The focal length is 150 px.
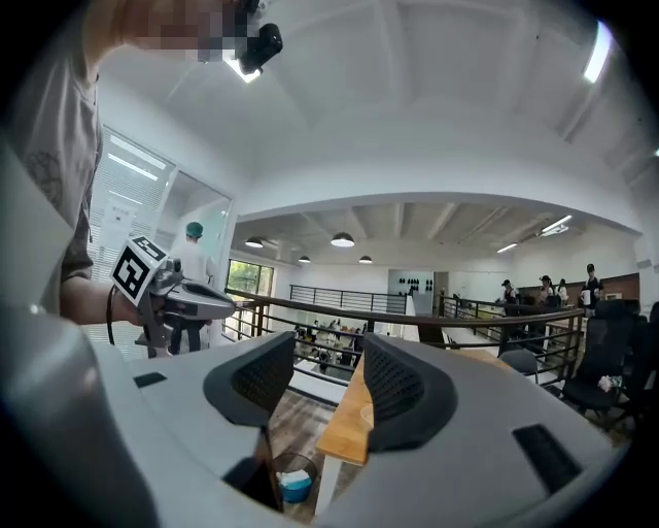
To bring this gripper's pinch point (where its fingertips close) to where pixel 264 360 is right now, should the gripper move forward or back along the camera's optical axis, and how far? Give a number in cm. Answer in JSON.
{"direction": "back", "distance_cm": 4.4}

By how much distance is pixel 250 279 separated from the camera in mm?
6035

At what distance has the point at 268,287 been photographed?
268.05 inches

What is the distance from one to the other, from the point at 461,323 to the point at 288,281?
7.166 meters

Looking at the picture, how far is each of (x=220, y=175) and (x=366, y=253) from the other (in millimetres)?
5726

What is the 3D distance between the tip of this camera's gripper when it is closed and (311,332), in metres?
7.044

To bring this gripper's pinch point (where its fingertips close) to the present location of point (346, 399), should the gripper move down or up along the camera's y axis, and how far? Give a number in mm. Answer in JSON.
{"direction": "down", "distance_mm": 510}

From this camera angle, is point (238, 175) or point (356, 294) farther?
point (356, 294)

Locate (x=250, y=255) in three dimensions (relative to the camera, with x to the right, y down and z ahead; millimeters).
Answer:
(-2857, -173, 5178)

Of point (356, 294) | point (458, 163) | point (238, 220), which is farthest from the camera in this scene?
point (356, 294)

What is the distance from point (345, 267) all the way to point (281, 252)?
2.901 m

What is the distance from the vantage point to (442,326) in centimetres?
108.4

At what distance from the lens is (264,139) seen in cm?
224.0

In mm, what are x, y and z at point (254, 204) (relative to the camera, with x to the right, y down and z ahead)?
(-1148, -836, 2140)

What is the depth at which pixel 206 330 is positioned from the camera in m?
1.795

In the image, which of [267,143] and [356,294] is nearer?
[267,143]

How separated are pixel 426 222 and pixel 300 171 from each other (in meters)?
4.527

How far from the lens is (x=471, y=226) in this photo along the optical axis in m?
3.943

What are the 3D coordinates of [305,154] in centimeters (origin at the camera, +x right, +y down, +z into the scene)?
(-36.7, -151.2, 195.8)

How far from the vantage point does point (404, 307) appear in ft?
19.684

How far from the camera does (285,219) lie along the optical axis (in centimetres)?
479.1

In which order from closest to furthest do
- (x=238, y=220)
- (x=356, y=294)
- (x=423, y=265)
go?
(x=238, y=220)
(x=423, y=265)
(x=356, y=294)

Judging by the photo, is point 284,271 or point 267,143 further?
point 284,271

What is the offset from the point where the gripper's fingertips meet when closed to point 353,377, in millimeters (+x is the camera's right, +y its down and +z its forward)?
(121, 540, 563)

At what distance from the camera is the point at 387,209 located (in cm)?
435.5

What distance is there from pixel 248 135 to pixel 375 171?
2.335 meters

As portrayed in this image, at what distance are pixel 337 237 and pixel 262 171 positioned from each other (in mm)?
1872
